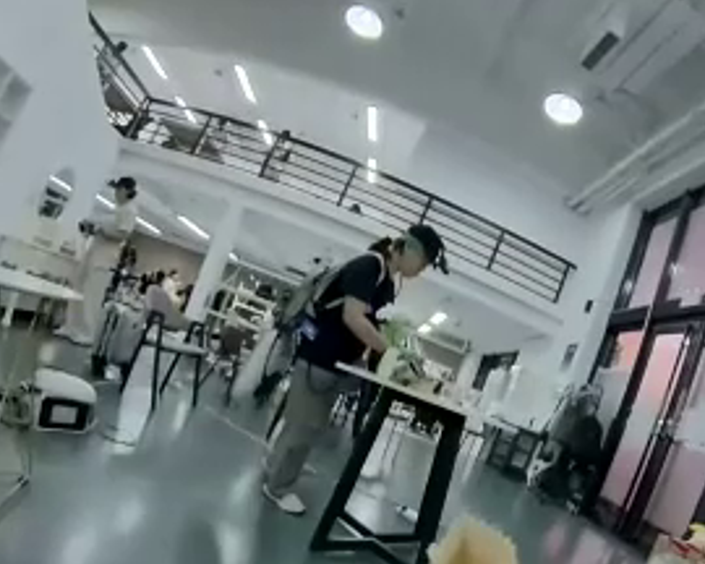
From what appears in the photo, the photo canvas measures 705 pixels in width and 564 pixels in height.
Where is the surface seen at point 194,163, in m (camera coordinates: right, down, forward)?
(-2.349, -1.812, 6.248)

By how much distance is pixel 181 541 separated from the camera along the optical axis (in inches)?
45.62

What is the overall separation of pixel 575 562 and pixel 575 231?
18.877 ft

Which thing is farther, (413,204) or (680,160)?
(413,204)

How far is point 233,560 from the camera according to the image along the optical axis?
1.13 metres

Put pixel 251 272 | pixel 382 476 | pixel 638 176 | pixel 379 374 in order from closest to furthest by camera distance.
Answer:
pixel 379 374 < pixel 382 476 < pixel 638 176 < pixel 251 272

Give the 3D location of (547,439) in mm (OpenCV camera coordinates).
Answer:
(2422, 1921, 4277)

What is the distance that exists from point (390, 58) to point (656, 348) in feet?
18.99

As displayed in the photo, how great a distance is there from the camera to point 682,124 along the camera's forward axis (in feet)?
12.09

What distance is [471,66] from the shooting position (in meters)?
5.89

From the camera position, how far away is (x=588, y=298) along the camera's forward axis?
200.89 inches

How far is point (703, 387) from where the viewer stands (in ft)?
8.48

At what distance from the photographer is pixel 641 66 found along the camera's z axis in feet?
13.11

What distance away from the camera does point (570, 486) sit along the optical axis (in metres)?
3.61

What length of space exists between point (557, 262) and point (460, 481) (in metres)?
4.26

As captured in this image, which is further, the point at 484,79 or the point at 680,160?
the point at 484,79

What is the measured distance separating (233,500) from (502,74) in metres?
6.32

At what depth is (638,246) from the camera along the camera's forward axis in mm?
4870

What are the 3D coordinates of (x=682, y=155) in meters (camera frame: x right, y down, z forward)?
(3.909, -1.938, 4.040)

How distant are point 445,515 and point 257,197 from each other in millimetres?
5205

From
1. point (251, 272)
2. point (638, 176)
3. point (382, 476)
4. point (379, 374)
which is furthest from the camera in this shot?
point (251, 272)

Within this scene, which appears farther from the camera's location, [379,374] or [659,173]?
[659,173]

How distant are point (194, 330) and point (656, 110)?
19.155 ft
